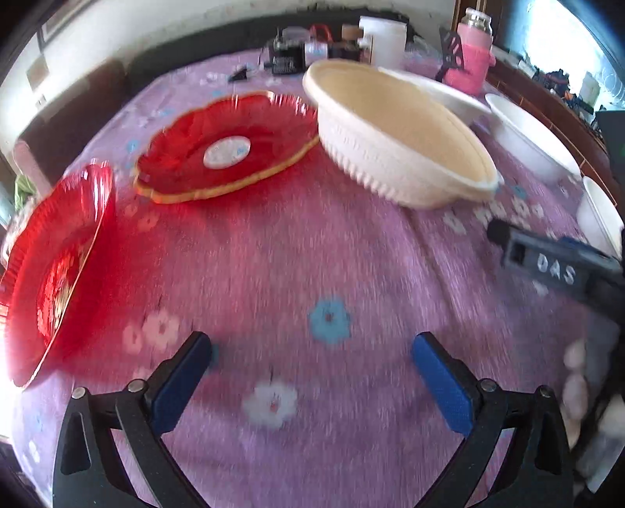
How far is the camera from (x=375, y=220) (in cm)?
14.8

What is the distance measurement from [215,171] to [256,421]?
180mm

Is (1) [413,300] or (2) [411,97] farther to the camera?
(2) [411,97]

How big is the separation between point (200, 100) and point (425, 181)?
345 millimetres

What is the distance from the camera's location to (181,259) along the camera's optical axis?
13.7 cm

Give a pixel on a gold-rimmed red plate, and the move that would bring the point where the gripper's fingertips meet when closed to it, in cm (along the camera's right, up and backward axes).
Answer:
[229, 147], offset (-7.6, 14.2, -6.3)

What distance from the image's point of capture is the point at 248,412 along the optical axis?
95mm

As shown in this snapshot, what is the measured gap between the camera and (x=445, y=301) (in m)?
0.120

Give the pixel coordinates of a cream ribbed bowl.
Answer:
(399, 141)

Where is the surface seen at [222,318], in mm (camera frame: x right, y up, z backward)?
(-48, -29, -119)

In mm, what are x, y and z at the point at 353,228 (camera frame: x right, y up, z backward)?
(25, 21, -145)

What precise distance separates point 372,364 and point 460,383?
4.9 cm

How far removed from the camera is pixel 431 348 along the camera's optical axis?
8.9 centimetres

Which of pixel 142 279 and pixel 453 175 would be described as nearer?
pixel 453 175

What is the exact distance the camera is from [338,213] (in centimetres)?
15.1

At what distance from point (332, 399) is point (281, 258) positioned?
0.081 metres

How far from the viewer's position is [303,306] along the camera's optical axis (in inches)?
4.81

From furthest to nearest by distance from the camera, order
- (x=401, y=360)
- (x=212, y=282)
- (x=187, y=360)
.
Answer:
1. (x=212, y=282)
2. (x=401, y=360)
3. (x=187, y=360)

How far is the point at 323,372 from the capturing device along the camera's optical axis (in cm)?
10.6
